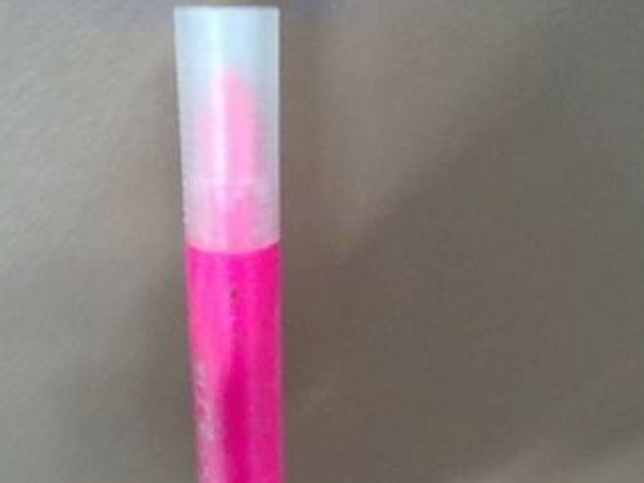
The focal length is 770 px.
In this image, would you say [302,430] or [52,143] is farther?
[302,430]

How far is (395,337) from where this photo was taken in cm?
16.0

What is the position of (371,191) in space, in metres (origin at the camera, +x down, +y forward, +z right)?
(-0.009, 0.150, 0.009)

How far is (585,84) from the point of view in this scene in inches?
5.71

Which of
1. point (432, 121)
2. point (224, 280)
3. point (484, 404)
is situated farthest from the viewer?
point (484, 404)

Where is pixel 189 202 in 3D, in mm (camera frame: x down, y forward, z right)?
(-6, 127, -22)

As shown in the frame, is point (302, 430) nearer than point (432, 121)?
No

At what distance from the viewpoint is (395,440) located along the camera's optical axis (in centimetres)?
16.9

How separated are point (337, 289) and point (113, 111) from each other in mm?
55

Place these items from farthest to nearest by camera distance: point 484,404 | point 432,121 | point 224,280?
point 484,404 > point 432,121 > point 224,280

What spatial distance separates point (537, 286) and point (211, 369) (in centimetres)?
7.0

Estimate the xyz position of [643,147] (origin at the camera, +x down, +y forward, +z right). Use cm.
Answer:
(-1.7, 14.9, 6.1)

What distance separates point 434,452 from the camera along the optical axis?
0.170 meters

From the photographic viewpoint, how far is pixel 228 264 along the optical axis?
0.411 ft

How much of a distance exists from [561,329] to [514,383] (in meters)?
0.015

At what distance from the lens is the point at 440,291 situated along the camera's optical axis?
15.7cm

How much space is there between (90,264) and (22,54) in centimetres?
4.1

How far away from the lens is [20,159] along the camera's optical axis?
0.476 ft

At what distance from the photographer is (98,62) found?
0.460 feet

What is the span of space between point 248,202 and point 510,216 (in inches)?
2.22

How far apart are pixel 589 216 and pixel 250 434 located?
0.258 feet

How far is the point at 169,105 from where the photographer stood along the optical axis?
14.3 cm
